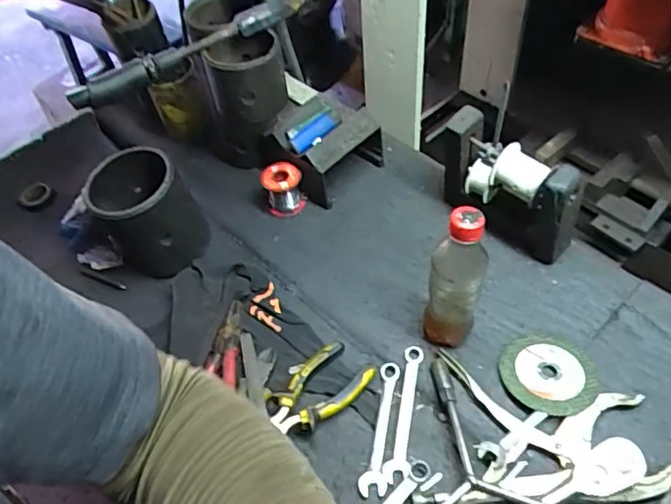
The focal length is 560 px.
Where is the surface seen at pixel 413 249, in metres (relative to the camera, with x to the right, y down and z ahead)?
(0.099, -0.004, 0.720)

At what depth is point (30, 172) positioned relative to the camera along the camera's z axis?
35.34 inches

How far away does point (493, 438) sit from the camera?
0.562 metres

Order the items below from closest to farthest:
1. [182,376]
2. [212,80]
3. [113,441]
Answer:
[113,441] → [182,376] → [212,80]

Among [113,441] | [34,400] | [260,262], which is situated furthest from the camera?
[260,262]

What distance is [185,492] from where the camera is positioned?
0.284m

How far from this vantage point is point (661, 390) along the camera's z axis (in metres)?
0.602

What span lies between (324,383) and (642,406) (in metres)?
0.330

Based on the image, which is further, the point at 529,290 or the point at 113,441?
the point at 529,290

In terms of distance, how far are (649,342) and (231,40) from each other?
1.949ft

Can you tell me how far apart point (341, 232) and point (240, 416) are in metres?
0.454

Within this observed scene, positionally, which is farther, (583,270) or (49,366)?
(583,270)

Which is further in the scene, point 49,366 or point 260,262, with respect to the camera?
point 260,262

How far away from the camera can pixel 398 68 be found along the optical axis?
1053mm

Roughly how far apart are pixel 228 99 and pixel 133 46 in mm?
270

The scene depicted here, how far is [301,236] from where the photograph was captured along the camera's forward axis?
29.90 inches

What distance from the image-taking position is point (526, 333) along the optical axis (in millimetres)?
640

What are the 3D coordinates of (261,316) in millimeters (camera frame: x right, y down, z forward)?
(-89, 78, 684)

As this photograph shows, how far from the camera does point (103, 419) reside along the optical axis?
0.276 meters

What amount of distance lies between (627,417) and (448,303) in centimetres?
21.5

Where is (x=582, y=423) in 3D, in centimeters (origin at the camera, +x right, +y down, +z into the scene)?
(24.5, 17.0, 56.2)

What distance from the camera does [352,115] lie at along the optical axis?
77.6 cm

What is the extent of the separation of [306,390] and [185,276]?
21.9cm
